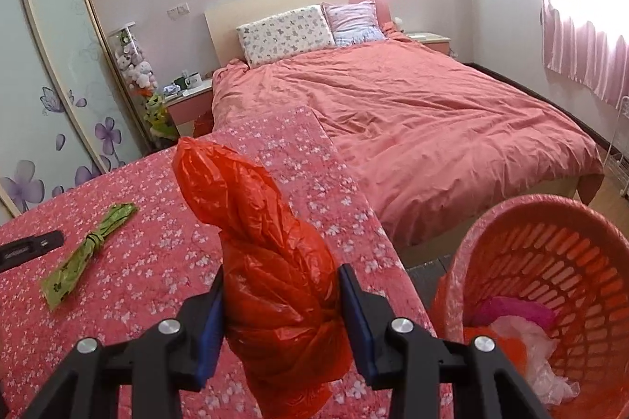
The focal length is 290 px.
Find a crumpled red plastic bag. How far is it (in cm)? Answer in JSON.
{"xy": [269, 271], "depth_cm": 10.1}
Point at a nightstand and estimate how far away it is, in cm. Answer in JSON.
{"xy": [190, 103], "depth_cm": 195.6}
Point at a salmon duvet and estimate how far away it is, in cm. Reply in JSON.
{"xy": [428, 117], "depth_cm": 87.3}
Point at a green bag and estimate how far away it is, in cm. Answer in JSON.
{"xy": [87, 253], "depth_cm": 29.8}
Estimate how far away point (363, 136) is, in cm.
86.9
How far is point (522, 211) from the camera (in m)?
0.23
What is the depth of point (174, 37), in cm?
192.2
